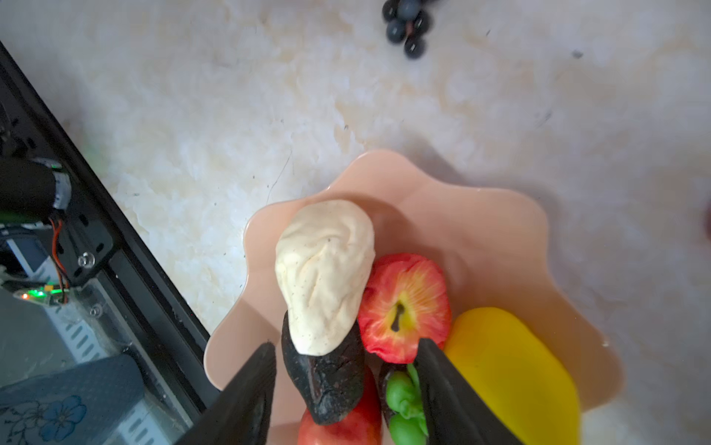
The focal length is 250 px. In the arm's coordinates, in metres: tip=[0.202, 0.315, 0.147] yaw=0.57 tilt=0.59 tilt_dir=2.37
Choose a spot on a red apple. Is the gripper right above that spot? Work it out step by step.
Red apple: at (404, 304)
Spot straight below the gripper: (354, 316)
Gap right in the image ≈ 0.029 m
Gap up in the image ≈ 0.003 m
Image right, in the arm's axes = (cos(yaw), sin(yaw)) = (cos(0.57), sin(0.57)) = (0.842, 0.540)
Image up, in the arm's axes = (-sin(yaw), cos(yaw)) = (-0.540, 0.842)
Move = gap right * image right + gap up * image up = 0.029 * (0.842, 0.540) + 0.003 * (-0.540, 0.842) = (0.023, 0.018) m
New position = tip + move = (0.202, 0.315) + (0.023, 0.018) = (0.225, 0.333) m
Length of the move = sqrt(0.023^2 + 0.018^2) = 0.029 m
Lined up (within 0.02 m)? 0.029 >= 0.02, so no
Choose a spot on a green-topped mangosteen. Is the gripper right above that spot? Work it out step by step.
Green-topped mangosteen: at (402, 401)
Spot straight below the gripper: (354, 316)
Gap right in the image ≈ 0.027 m
Gap up in the image ≈ -0.054 m
Image right, in the arm's axes = (cos(yaw), sin(yaw)) = (cos(0.57), sin(0.57)) = (0.842, 0.540)
Image up, in the arm's axes = (-sin(yaw), cos(yaw)) = (-0.540, 0.842)
Move = gap right * image right + gap up * image up = 0.027 * (0.842, 0.540) + (-0.054) * (-0.540, 0.842) = (0.052, -0.031) m
New position = tip + move = (0.202, 0.315) + (0.052, -0.031) = (0.254, 0.284) m
Length of the move = sqrt(0.052^2 + (-0.031)^2) = 0.061 m
Lined up (within 0.02 m)? 0.061 >= 0.02, so no
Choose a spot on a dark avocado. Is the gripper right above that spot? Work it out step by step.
Dark avocado: at (327, 373)
Spot straight below the gripper: (354, 316)
Gap right in the image ≈ -0.018 m
Gap up in the image ≈ -0.035 m
Image right, in the arm's axes = (cos(yaw), sin(yaw)) = (cos(0.57), sin(0.57)) = (0.842, 0.540)
Image up, in the arm's axes = (-sin(yaw), cos(yaw)) = (-0.540, 0.842)
Move = gap right * image right + gap up * image up = -0.018 * (0.842, 0.540) + (-0.035) * (-0.540, 0.842) = (0.004, -0.039) m
New position = tip + move = (0.202, 0.315) + (0.004, -0.039) = (0.206, 0.276) m
Length of the move = sqrt(0.004^2 + (-0.039)^2) = 0.039 m
Lined up (within 0.02 m)? 0.039 >= 0.02, so no
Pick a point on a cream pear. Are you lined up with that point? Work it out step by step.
Cream pear: at (327, 273)
Spot straight below the gripper: (354, 316)
Gap right in the image ≈ -0.014 m
Gap up in the image ≈ 0.023 m
Image right, in the arm's axes = (cos(yaw), sin(yaw)) = (cos(0.57), sin(0.57)) = (0.842, 0.540)
Image up, in the arm's axes = (-sin(yaw), cos(yaw)) = (-0.540, 0.842)
Move = gap right * image right + gap up * image up = -0.014 * (0.842, 0.540) + 0.023 * (-0.540, 0.842) = (-0.024, 0.012) m
New position = tip + move = (0.202, 0.315) + (-0.024, 0.012) = (0.178, 0.327) m
Length of the move = sqrt((-0.024)^2 + 0.012^2) = 0.027 m
Lined up (within 0.02 m)? 0.027 >= 0.02, so no
